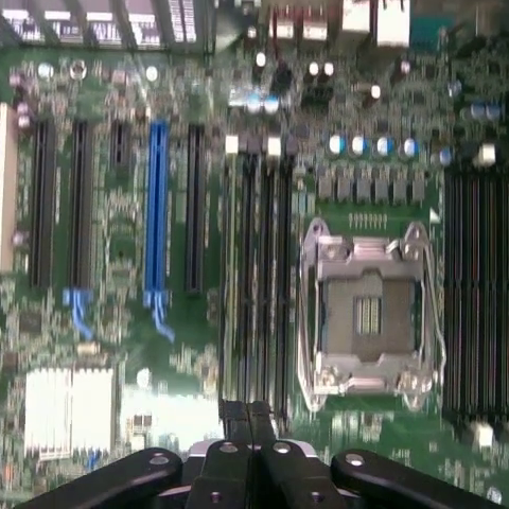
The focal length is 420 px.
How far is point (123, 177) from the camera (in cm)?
22.8
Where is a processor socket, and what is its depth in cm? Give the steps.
Location: (367, 286)
Endpoints: (370, 238), (370, 393)
Size in the image = 393 − 238 = 155 px
True size ≈ 8.5 cm
Depth = focal length × true size / size in the image = 420 × 8.5 / 155 = 23.0 cm
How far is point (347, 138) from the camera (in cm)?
23.3
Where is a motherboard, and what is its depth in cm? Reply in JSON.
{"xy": [277, 220], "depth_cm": 22.9}
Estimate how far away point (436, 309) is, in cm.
23.0
